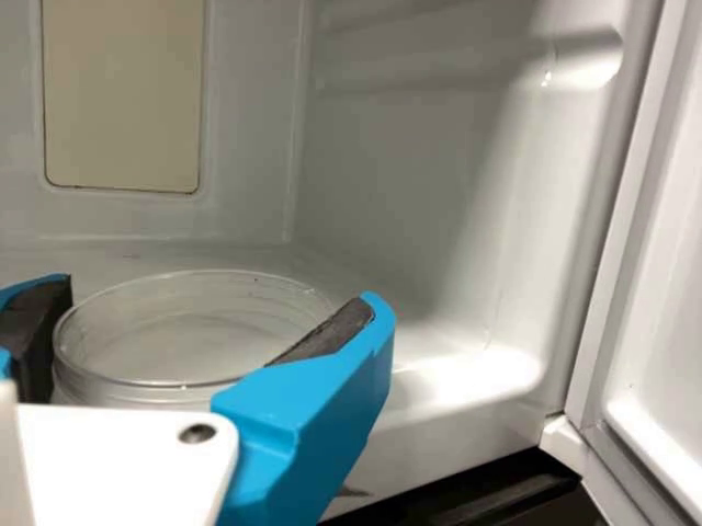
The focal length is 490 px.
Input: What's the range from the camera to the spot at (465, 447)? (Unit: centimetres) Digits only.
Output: 19.6
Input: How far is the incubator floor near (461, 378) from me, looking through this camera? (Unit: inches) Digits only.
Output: 8.2
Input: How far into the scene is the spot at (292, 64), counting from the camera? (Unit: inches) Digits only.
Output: 14.3
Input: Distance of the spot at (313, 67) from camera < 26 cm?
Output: No
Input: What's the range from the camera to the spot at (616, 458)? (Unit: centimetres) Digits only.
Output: 19.0
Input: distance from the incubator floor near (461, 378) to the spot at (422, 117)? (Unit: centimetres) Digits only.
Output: 14.7
